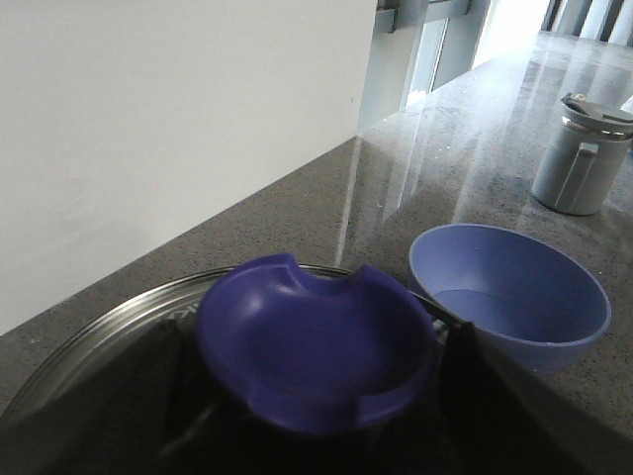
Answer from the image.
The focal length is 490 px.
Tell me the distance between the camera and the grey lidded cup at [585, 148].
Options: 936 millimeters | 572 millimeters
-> 572 millimeters
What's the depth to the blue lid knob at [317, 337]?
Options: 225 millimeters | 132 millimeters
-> 132 millimeters
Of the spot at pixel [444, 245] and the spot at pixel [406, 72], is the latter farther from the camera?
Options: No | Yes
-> Yes
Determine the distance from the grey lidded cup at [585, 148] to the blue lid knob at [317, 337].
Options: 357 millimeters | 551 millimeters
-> 551 millimeters
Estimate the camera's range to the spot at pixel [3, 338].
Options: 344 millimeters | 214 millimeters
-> 344 millimeters
